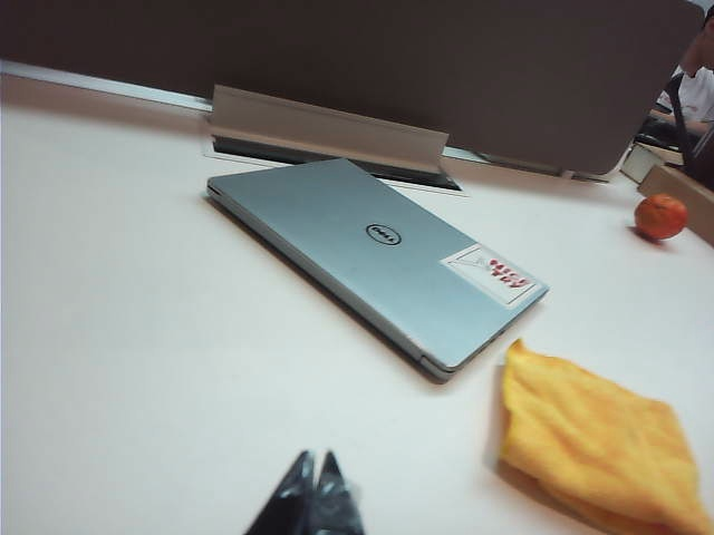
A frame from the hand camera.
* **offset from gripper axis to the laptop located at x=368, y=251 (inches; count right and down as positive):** +0.3, +6.1
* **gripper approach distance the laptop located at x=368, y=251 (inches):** 15.5
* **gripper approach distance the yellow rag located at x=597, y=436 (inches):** 8.6
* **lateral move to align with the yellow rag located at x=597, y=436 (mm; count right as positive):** +185
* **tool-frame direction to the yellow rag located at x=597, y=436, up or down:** down
